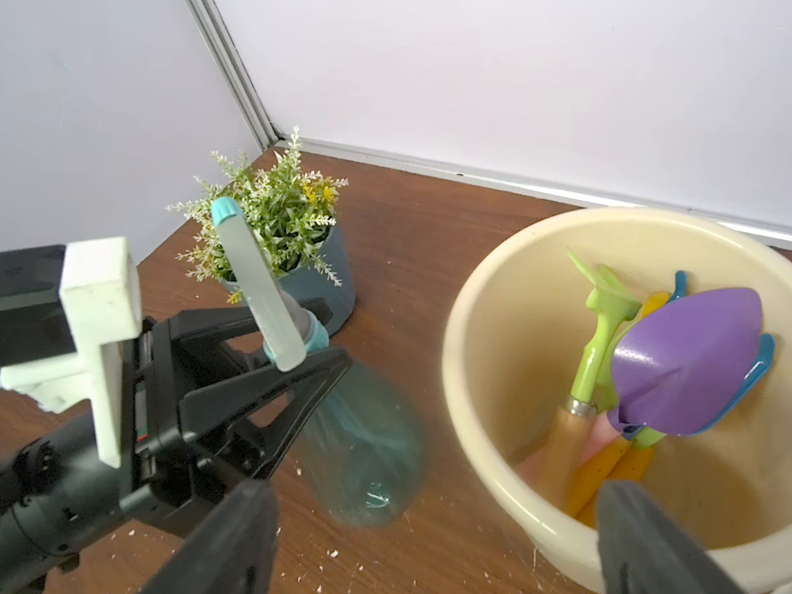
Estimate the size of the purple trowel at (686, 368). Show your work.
Physical size ≈ 8.4 cm
Edges: (686, 297), (686, 435)
Size in the image = 435 − 297 = 138 px
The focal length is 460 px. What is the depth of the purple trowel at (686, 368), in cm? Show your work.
Distance from the camera = focal length × physical size ÷ size in the image = 460 × 8.4 ÷ 138 = 28.0 cm
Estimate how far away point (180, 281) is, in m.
0.697
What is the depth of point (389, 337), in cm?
53.9
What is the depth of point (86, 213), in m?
0.691
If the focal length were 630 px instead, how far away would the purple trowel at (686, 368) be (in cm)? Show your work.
Distance from the camera = focal length × physical size ÷ size in the image = 630 × 8.4 ÷ 138 = 38.3 cm
